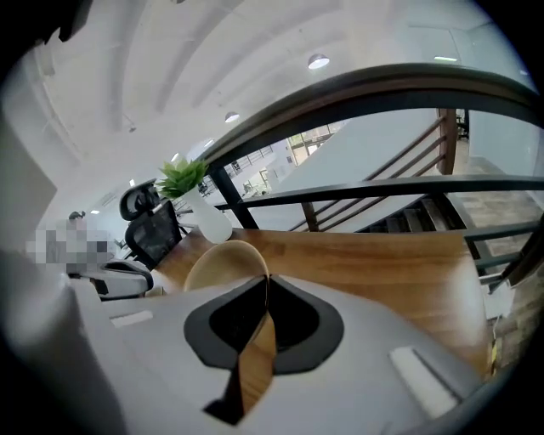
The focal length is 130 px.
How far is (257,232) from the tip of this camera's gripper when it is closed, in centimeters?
29.2

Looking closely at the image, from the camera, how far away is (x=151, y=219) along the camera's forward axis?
25.03 inches

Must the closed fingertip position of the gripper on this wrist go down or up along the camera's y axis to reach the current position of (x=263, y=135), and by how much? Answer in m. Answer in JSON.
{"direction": "up", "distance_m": 0.245}

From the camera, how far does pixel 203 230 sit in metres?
0.406

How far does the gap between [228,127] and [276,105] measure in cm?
636.9

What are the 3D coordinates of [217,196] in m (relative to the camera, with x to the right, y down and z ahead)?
(-2.192, -0.717, 5.303)

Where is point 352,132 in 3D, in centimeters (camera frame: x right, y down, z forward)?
(99.2, -95.1, 121.9)

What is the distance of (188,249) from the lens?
0.514m

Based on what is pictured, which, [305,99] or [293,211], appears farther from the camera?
[293,211]

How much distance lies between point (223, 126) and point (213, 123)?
1.698 ft

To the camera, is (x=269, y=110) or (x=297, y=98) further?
(x=269, y=110)

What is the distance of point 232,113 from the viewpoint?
3.567 metres

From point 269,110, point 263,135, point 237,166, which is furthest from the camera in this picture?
point 237,166

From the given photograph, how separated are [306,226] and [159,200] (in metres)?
2.252

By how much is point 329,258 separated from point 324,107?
0.290 metres

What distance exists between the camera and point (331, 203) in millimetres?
1867

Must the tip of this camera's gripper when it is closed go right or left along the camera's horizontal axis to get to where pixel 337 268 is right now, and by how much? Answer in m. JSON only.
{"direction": "right", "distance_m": 0.131}

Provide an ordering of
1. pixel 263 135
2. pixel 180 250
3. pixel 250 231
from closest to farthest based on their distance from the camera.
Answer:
pixel 263 135, pixel 250 231, pixel 180 250

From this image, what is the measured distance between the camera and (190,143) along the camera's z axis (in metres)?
4.130

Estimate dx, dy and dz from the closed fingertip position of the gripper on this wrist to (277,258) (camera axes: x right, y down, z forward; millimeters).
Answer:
(28, 50, 177)

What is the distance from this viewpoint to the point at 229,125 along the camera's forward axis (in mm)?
5088

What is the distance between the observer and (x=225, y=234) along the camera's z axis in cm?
41.8

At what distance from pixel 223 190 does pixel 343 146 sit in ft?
5.220

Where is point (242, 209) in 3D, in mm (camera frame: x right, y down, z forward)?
(-110, -17, 548)

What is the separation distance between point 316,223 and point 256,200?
78.03 inches

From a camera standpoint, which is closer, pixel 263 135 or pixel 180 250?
pixel 263 135

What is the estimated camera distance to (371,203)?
1483 mm
